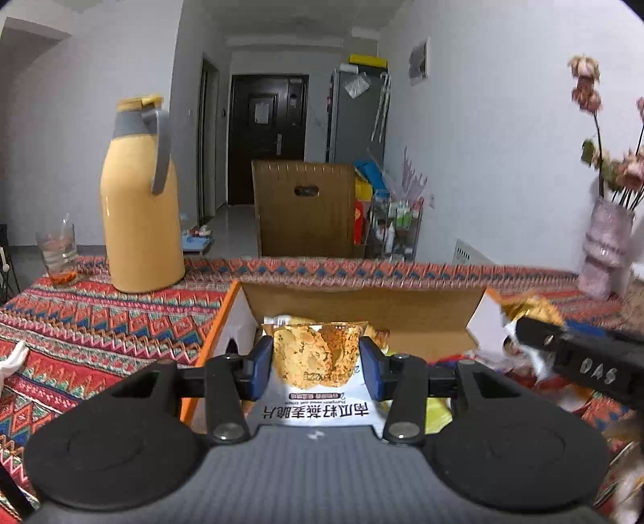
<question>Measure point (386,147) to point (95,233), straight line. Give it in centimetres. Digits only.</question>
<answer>297.7</answer>
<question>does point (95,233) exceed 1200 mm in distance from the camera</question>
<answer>yes</answer>
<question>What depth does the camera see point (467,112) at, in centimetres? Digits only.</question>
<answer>128.4</answer>
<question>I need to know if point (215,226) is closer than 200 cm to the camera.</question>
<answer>no</answer>
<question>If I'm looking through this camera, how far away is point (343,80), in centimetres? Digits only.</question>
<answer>249.1</answer>
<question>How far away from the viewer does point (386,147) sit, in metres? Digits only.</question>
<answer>2.728</answer>
